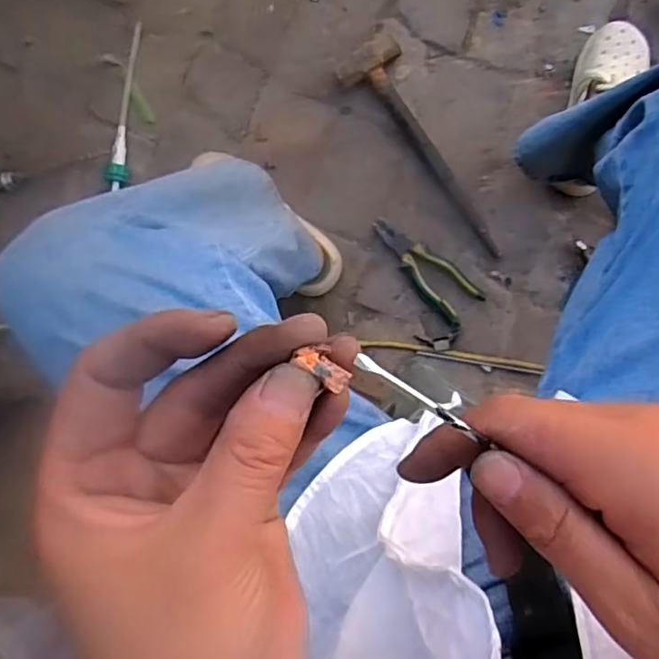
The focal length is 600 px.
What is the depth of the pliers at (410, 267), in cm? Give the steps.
Opposite edges: (374, 221), (459, 331)
Real size across the line of sight ≈ 20.2 cm
Size in pixels = sqrt((459 - 374)^2 + (331 - 221)^2) = 139 px
Distance from the camera = focal length * real size / size in pixels = 600 * 20.2 / 139 = 87.2 cm
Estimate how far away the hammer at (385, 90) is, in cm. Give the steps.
Opposite edges: (338, 69), (500, 254)
Real size across the line of sight ≈ 35.9 cm
Size in pixels = sqrt((500 - 338)^2 + (254 - 69)^2) = 246 px
Distance from the camera = focal length * real size / size in pixels = 600 * 35.9 / 246 = 87.6 cm
